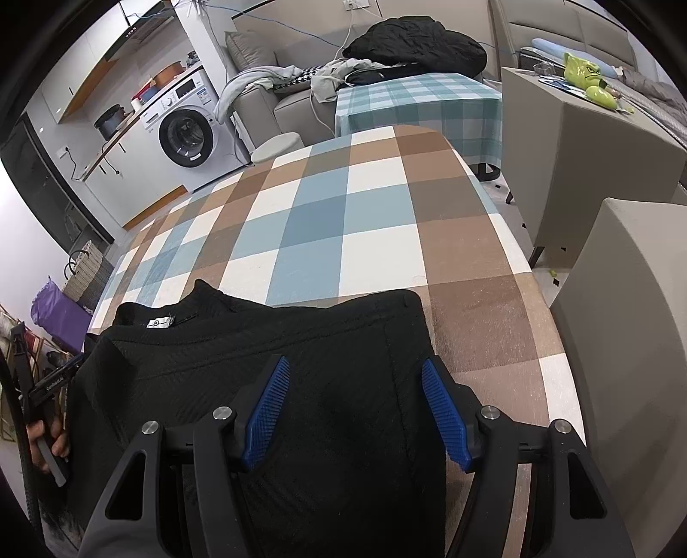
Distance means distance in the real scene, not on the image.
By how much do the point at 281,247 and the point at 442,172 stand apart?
20.2cm

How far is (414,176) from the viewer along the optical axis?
0.922ft

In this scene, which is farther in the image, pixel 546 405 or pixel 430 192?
pixel 430 192

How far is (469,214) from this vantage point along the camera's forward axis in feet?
0.741

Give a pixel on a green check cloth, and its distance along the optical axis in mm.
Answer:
(421, 111), 746 mm

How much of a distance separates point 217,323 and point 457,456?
213 mm

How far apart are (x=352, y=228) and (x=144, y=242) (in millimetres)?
504

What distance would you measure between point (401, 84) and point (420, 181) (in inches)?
43.49

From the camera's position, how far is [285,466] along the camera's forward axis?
0.130m

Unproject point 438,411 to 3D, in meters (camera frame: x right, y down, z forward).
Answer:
(0.034, 0.047, 0.096)

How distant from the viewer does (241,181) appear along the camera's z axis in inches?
16.33

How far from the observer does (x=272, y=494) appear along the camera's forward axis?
11.9 centimetres

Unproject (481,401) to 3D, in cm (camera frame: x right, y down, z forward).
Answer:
(7.9, 6.5, 14.0)

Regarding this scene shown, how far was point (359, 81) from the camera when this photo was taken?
42.05 inches

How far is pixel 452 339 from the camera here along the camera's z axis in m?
0.169

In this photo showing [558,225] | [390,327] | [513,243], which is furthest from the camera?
[558,225]

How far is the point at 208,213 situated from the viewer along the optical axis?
0.386 meters

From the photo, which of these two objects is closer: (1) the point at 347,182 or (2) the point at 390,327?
(2) the point at 390,327
